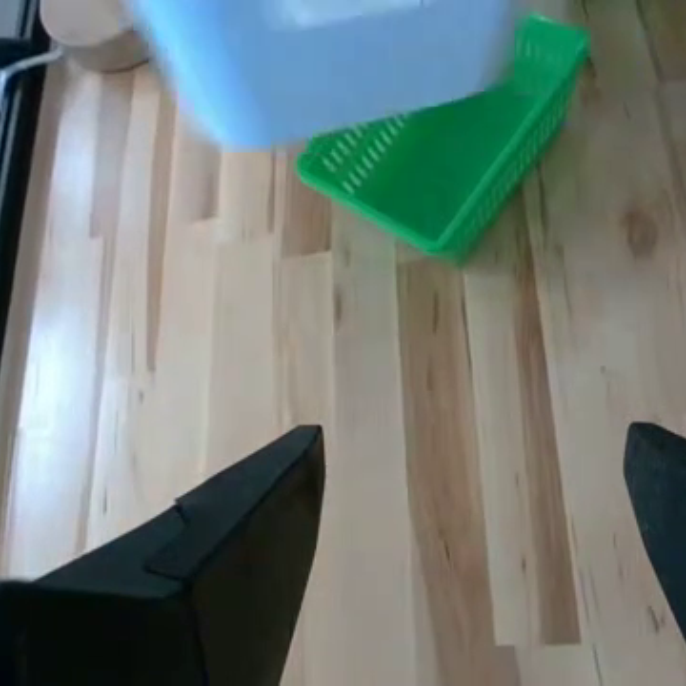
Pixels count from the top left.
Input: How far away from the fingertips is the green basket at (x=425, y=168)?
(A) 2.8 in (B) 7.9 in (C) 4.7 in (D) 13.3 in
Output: (D)
